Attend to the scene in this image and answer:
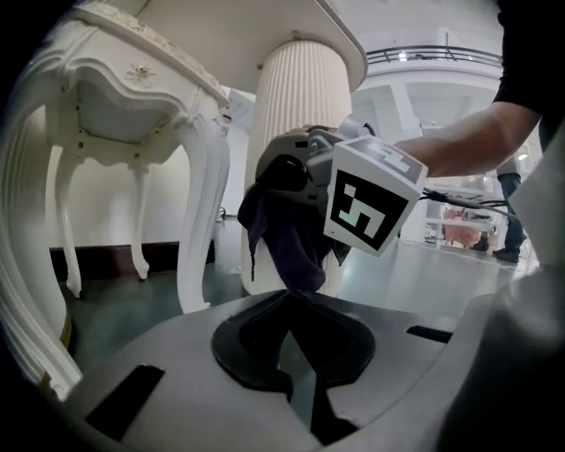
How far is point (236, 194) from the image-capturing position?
3.61m

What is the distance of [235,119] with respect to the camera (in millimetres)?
2899

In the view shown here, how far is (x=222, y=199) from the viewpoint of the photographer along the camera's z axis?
3.33m

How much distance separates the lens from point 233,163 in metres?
3.39

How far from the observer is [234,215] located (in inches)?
143.34

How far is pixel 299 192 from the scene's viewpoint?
0.567 ft

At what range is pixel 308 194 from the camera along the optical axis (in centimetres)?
16.5
